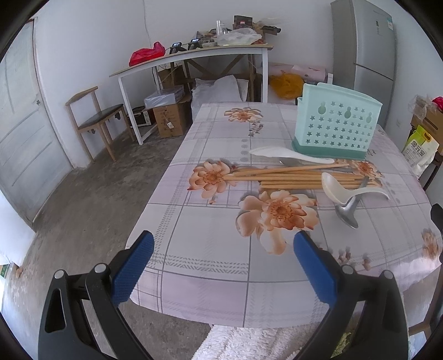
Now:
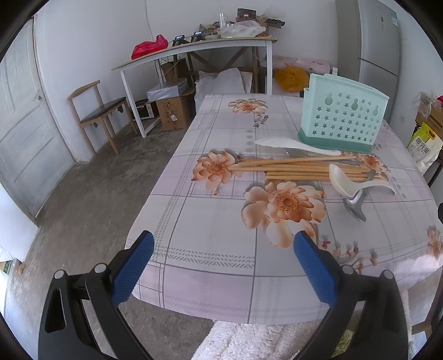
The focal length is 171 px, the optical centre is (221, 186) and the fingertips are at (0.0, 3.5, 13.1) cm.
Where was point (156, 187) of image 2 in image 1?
[154, 196]
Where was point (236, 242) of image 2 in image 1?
[231, 249]
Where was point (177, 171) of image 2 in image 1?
[173, 180]
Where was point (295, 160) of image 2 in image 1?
[288, 169]
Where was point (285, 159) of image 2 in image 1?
[279, 169]
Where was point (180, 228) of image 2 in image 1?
[177, 236]
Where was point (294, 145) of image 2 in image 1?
[288, 154]
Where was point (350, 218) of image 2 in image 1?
[342, 225]
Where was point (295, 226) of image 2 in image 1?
[287, 234]
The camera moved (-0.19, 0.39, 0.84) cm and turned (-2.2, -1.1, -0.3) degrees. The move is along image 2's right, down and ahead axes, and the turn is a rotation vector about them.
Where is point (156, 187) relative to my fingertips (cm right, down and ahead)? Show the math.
In image 1: (154, 196)
Lens distortion: small
With the camera's turn undone = (154, 196) rotated by (2.2, 1.1, 0.3) degrees = (158, 189)
Disparity in x = 158 - 156 = 2 px, too small to triangulate
Depth ≈ 25.5 cm
Right of the camera ≈ -10.3 cm
Down from the camera ≈ 0.2 cm
Offset = (right, down, depth) - fingertips = (-10.3, 0.2, 25.5) - (0.0, 3.5, 13.1) = (-10.3, -3.3, 12.4) cm
Between the fingers? no
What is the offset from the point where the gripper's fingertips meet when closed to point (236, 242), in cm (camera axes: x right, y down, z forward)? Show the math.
In image 1: (231, 249)
Lens distortion: small
With the camera's turn undone = (231, 249) rotated by (2.2, 1.1, 0.3) degrees = (234, 242)
Disparity in x = 234 - 236 = -2 px, too small to triangulate
Depth ≈ 17.9 cm
Right of the camera ≈ 1.6 cm
Down from the camera ≈ 6.2 cm
Offset = (right, down, depth) - fingertips = (1.6, 6.2, 17.9) - (0.0, 3.5, 13.1) = (1.6, 2.7, 4.8) cm
Between the fingers? no
